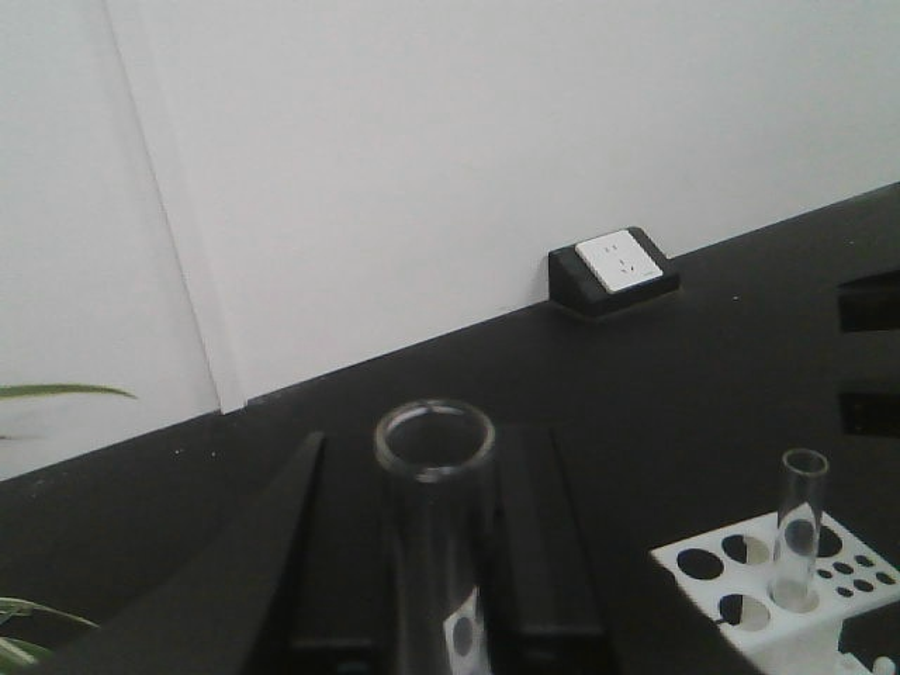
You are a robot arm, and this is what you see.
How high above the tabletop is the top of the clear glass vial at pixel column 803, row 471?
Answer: Its top is 17 cm up.
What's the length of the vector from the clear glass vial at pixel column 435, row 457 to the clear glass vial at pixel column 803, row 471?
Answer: About 28 cm, straight-line.
